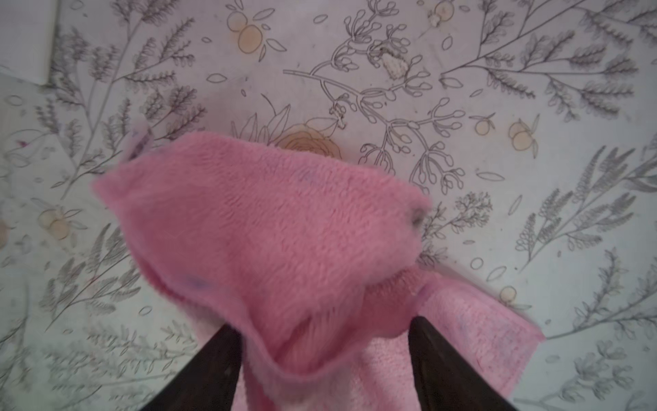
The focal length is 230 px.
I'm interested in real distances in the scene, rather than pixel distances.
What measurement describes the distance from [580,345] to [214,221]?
0.629 feet

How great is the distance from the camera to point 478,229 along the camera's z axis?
11.4cm

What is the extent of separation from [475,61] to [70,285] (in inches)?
9.10

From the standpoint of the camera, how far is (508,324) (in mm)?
114

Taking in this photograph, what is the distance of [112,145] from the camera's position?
0.120 m

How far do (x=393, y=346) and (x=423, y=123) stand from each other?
4.10 inches

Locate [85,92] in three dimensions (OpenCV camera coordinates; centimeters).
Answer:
(-12.2, -5.3, 11.7)

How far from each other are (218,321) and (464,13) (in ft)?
0.557

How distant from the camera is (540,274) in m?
0.115

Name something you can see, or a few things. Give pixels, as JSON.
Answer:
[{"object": "pink cloth", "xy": [277, 230]}]

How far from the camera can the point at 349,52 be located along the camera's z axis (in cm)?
11.0

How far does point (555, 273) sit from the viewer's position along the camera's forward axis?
11.5 centimetres

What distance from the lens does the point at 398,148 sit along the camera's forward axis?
0.368 feet

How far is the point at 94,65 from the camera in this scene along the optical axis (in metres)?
0.115

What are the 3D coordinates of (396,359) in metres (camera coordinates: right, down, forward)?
(0.036, 0.074, 0.117)
